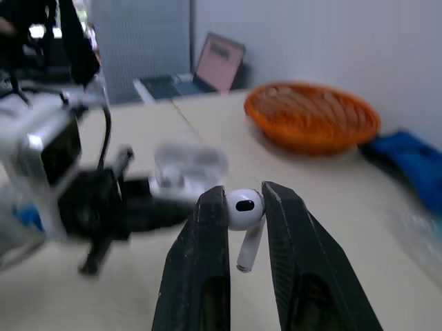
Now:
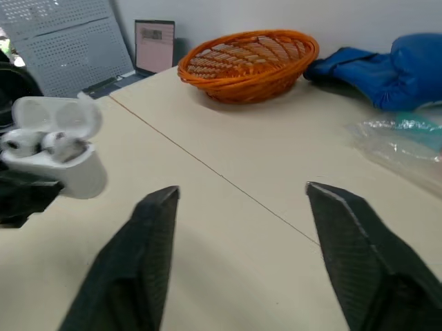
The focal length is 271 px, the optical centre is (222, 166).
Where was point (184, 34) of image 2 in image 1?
[250, 61]
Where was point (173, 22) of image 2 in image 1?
[243, 47]
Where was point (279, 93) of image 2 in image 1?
[330, 153]
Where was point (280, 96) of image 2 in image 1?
[330, 157]
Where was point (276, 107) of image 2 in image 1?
[324, 167]
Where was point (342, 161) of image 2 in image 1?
[376, 243]
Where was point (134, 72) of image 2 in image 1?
[191, 77]
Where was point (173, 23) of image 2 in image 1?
[244, 48]
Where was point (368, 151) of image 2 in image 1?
[403, 242]
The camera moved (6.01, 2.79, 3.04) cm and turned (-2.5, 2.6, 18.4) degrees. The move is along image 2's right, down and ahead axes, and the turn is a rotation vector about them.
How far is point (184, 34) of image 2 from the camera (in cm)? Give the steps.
In image 1: (250, 61)
Lens distortion: small
With the camera's turn undone = (250, 61) rotated by (2.5, -2.6, -18.4) degrees = (201, 46)
Shift in x = 201 - 184 = 17 px
Pixels from centre = 201 - 222 = -21 px
Depth = (focal length × move right - pixels from centre × move ahead) / shift = (271 × 6.01 - (-21) × 3.04) / 17 = (1628.71 - (-63.84)) / 17 = 1692.55 / 17 = 99.6 cm
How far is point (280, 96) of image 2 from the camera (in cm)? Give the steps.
In image 1: (330, 157)
Lens distortion: small
With the camera's turn undone = (330, 157) rotated by (2.5, -2.6, -18.4) degrees = (307, 114)
Shift in x = 307 - 280 = 27 px
Pixels from centre = 307 - 222 = 85 px
Depth = (focal length × move right - pixels from centre × move ahead) / shift = (271 × 6.01 - 85 × 3.04) / 27 = (1628.71 - 258.4) / 27 = 1370.31 / 27 = 50.8 cm
